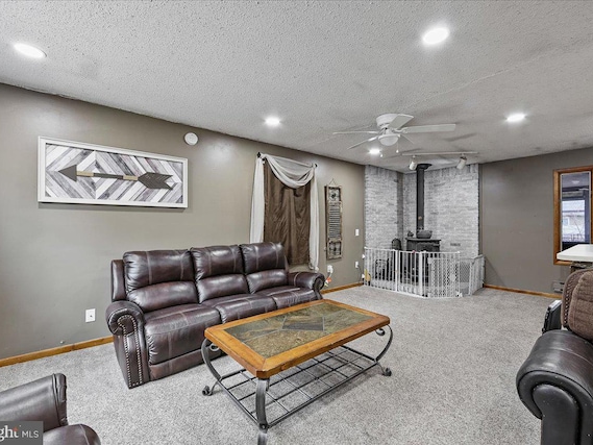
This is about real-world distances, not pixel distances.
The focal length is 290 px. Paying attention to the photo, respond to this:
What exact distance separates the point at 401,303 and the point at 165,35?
4364 millimetres

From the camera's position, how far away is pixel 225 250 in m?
3.54

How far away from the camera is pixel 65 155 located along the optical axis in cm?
294

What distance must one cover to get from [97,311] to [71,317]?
8.5 inches

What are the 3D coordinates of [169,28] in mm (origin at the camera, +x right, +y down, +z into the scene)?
(-813, -1245, 1874)

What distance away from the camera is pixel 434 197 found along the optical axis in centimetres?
642

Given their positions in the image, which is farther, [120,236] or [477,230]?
[477,230]

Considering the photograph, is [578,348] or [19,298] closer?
[578,348]

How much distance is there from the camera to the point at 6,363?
2.66 metres

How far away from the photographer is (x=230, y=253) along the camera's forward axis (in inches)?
140

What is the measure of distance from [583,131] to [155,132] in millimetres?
5505

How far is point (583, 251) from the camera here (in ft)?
5.69

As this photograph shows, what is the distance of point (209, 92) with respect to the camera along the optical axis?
2777 mm

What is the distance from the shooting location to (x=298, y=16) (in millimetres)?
1727

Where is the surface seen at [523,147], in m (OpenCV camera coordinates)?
(3.67, -1.21, 4.54)

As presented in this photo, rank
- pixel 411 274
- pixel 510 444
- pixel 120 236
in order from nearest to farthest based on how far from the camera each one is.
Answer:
pixel 510 444
pixel 120 236
pixel 411 274

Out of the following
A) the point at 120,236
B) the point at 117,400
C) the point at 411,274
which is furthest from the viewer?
the point at 411,274

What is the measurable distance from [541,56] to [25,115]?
14.4 feet

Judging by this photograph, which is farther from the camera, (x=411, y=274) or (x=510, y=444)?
(x=411, y=274)

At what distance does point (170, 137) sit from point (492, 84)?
3487 mm

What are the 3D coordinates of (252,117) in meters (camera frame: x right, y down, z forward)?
(-0.51, -1.24, 3.41)

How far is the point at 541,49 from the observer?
1.98 m

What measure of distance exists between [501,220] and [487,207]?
358mm
